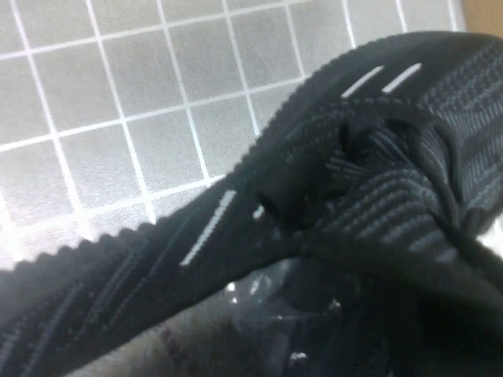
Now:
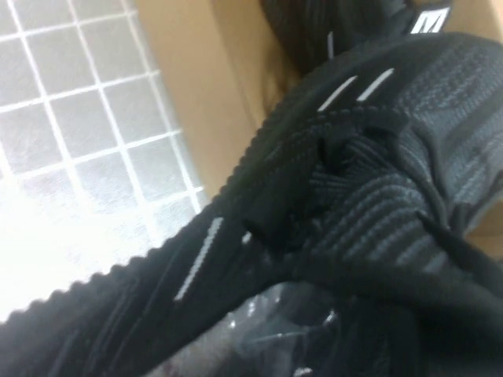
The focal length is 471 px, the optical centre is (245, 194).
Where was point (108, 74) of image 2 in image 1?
out of view
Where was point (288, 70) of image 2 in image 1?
out of view
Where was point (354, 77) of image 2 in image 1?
moved
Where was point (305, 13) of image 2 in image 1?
out of view
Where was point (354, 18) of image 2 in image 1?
out of view
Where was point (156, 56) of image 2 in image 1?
out of view
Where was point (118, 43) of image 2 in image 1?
out of view
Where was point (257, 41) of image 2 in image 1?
out of view
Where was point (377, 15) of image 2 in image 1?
out of view
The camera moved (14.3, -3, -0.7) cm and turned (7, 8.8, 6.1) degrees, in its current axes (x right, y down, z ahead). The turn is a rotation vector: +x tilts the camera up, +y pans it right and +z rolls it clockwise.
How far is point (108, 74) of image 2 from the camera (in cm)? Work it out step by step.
In image 1: out of view, so can't triangulate
Depth by eye ≈ 35.8 cm
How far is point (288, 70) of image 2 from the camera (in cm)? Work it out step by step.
In image 1: out of view, so can't triangulate
Depth by eye ≈ 41.1 cm
